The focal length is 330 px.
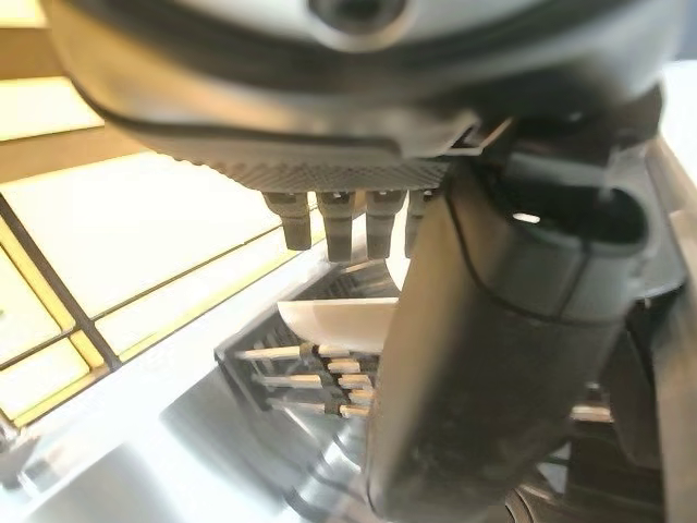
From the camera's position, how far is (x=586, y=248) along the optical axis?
1.94 inches

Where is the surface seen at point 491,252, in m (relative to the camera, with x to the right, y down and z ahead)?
(0.021, -0.004, 0.054)

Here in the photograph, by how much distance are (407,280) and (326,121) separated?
3.7 cm

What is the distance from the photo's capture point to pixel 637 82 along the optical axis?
0.05 m

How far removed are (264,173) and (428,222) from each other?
0.125 feet

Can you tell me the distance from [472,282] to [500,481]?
0.05 meters

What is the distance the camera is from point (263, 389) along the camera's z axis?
0.40 meters

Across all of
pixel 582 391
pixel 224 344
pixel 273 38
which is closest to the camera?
pixel 273 38

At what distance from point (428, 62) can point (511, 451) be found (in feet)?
0.25

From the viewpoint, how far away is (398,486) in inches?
3.73

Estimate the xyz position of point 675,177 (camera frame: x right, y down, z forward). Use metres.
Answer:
(0.113, -0.036, 0.119)

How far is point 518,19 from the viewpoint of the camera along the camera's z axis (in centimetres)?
4.1

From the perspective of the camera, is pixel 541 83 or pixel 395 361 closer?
pixel 541 83

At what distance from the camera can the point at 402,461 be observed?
0.09 metres

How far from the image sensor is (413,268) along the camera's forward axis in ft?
0.23

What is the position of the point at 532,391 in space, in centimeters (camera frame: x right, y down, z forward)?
(3.4, 2.4, 6.8)

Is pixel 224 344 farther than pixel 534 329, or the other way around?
pixel 224 344

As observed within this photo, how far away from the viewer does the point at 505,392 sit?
0.07 metres

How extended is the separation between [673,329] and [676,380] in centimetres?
1.7

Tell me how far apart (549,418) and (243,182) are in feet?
0.30

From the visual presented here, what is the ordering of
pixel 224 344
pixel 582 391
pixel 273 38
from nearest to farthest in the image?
pixel 273 38
pixel 582 391
pixel 224 344

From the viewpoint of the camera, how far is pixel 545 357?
62mm
